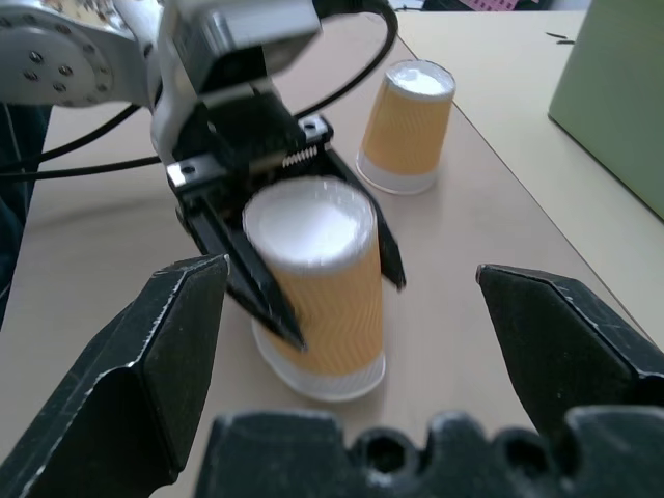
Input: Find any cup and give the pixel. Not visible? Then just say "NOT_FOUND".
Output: (x=316, y=285)
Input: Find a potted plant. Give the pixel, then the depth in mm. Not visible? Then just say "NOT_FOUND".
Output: NOT_FOUND
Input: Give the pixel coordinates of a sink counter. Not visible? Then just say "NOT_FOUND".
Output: NOT_FOUND
